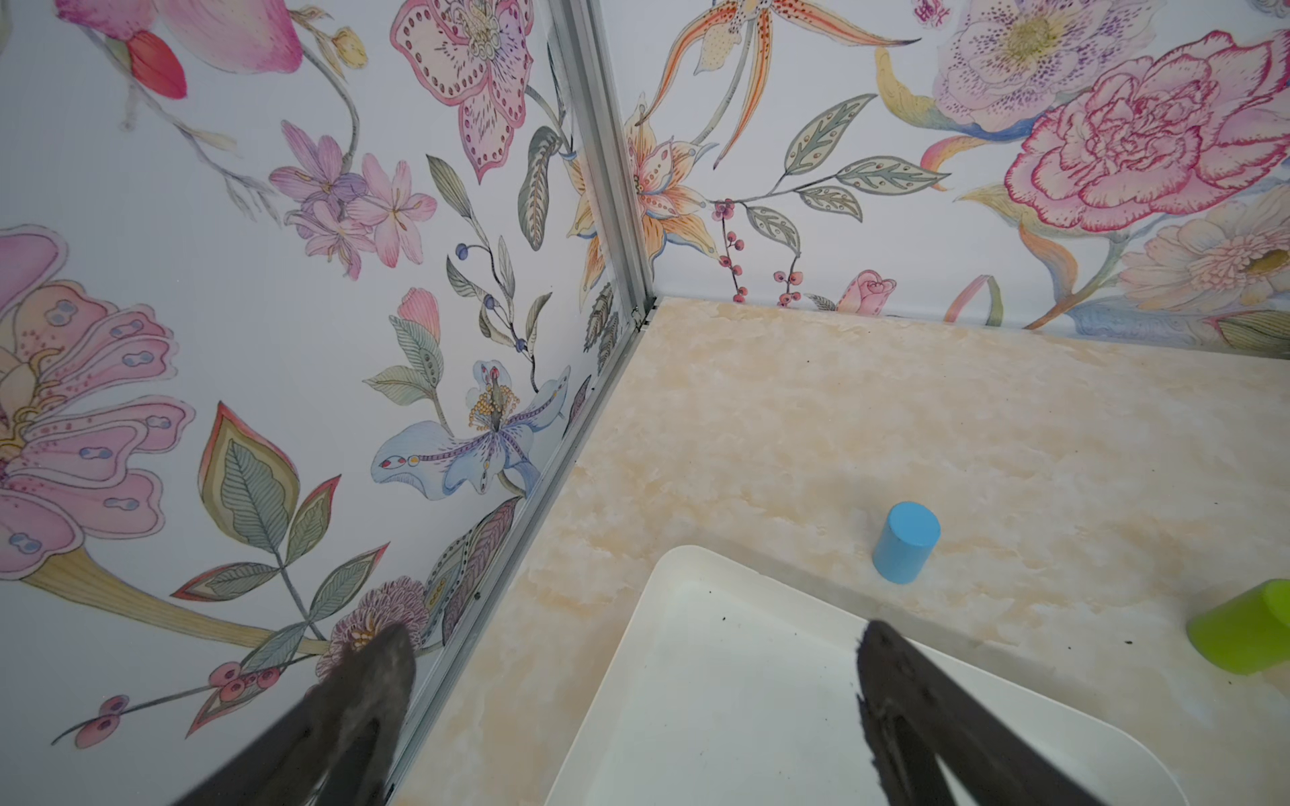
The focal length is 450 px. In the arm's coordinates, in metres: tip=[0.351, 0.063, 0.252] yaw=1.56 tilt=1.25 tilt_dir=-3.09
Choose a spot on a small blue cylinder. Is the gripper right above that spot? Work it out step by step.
Small blue cylinder: at (911, 530)
Where the gripper would land: (712, 786)
Error right in the picture ≈ 0.141 m
Error up in the picture ≈ 0.112 m
Picture right, in the arm's axes = (cos(yaw), sin(yaw)) = (cos(1.56), sin(1.56)) = (0.011, 1.000)
Picture up, in the arm's axes = (-sin(yaw), cos(yaw)) = (-1.000, 0.011)
Move = error right × picture right + error up × picture up = 0.141 × (0.011, 1.000) + 0.112 × (-1.000, 0.011) = (-0.110, 0.142) m
Target = tip + move = (0.351, 0.063) + (-0.110, 0.142) = (0.241, 0.205) m
Distance to move = √((-0.110)² + 0.142²) = 0.180 m
Lined up (within 0.02 m)? 0.180 ≥ 0.02, so no
